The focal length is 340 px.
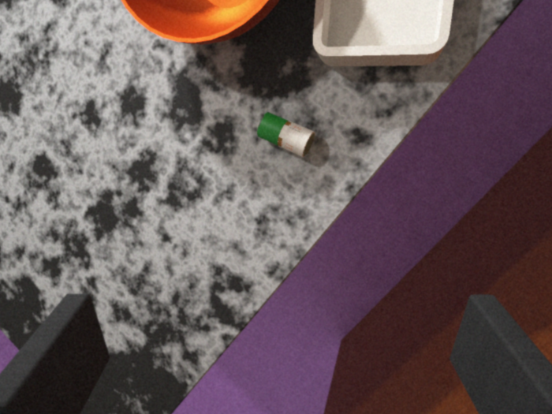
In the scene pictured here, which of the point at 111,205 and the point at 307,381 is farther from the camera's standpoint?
the point at 307,381

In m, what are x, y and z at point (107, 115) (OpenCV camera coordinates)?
(-0.200, -0.109, 0.401)

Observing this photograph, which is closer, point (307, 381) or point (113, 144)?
point (113, 144)

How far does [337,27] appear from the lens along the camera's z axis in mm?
308

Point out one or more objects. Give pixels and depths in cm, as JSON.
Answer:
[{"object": "battery", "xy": [285, 134], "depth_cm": 31.2}]

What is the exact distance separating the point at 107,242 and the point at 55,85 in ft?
0.673

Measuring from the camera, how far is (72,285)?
0.453 metres

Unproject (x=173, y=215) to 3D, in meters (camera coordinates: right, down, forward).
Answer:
(-0.119, 0.010, 0.391)

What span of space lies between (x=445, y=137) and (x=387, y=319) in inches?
21.20

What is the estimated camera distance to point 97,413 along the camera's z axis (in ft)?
1.537

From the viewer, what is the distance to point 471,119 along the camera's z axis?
0.940 metres

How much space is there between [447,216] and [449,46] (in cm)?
80.6

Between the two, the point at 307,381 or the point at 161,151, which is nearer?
the point at 161,151

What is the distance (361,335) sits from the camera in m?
0.986

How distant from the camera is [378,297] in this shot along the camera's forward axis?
3.546ft

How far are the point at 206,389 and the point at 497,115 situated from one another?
137.4cm

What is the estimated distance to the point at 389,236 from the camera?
3.433 ft

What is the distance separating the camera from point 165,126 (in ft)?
1.244
